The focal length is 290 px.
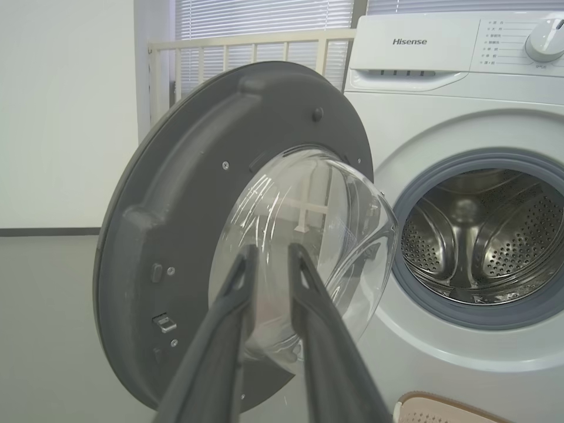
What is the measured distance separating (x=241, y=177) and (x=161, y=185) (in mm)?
77

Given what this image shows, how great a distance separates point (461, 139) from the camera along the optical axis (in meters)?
0.512

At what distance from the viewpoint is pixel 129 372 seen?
0.234 meters

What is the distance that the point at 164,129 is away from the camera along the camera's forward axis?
0.237 meters

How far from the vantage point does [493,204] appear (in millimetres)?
798

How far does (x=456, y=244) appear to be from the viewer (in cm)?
87.3

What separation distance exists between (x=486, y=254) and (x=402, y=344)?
428 millimetres

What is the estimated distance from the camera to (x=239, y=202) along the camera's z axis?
0.919 feet

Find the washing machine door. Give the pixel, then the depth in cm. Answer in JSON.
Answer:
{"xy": [202, 177], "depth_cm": 24.7}

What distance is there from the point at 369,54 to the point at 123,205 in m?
0.519

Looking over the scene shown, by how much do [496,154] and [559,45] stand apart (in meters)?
0.170

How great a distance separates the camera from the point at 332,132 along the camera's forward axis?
0.388 m

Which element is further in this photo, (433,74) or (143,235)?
(433,74)

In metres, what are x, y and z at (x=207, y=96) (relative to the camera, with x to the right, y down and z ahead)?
(-0.067, -0.103, 0.259)

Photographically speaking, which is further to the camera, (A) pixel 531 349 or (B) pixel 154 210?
(A) pixel 531 349

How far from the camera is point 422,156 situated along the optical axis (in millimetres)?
545

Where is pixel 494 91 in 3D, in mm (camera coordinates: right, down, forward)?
(343, -194, 468)

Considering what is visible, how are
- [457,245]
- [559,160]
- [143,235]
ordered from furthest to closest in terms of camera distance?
[457,245] > [559,160] > [143,235]
